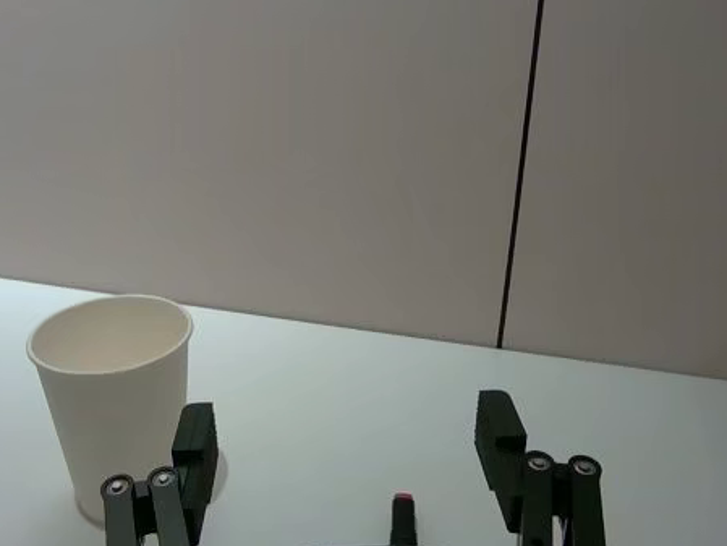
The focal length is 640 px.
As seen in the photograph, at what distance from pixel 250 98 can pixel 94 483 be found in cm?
32.0

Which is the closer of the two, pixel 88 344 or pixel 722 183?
pixel 88 344

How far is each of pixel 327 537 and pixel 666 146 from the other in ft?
1.183

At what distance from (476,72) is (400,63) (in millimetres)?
59

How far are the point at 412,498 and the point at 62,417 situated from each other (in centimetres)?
20.4

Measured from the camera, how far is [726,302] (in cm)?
51.7

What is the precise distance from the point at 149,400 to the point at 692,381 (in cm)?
43.4

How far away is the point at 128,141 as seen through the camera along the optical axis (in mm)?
564

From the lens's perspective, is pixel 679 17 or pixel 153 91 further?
pixel 153 91

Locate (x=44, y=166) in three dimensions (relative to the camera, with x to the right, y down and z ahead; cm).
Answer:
(-30.8, -10.3, 59.1)

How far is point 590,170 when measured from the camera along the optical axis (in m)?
0.495

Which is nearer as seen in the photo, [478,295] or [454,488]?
[454,488]

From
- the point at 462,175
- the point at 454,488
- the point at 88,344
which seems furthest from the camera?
the point at 462,175

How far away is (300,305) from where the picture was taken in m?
0.602

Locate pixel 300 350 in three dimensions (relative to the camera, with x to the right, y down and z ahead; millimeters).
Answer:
(-56, 67, 560)

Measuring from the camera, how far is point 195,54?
517 mm

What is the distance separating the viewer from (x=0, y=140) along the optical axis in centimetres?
58.7

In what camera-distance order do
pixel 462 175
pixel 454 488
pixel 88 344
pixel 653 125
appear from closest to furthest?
pixel 88 344 → pixel 454 488 → pixel 653 125 → pixel 462 175

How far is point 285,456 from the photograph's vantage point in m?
0.437

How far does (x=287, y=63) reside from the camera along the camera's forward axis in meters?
0.507

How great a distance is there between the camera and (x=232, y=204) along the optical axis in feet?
1.874

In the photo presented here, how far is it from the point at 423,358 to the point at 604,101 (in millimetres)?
251

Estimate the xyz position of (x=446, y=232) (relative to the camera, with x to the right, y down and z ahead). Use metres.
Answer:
(0.069, -0.035, 0.542)
